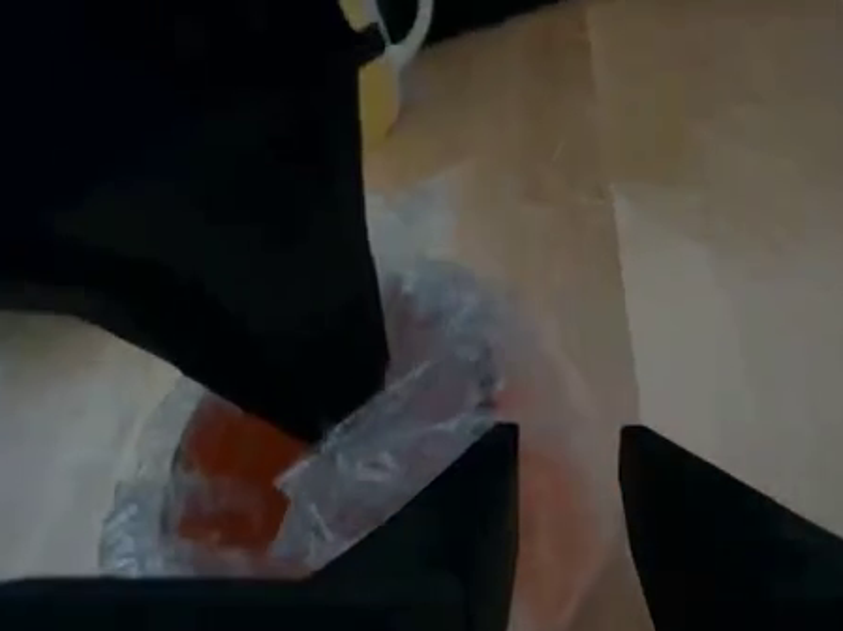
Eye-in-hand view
### What is the separation between the fingertips and the yellow mug at pixel (374, 85)?
A: 20.9 inches
B: 12.6 inches
B

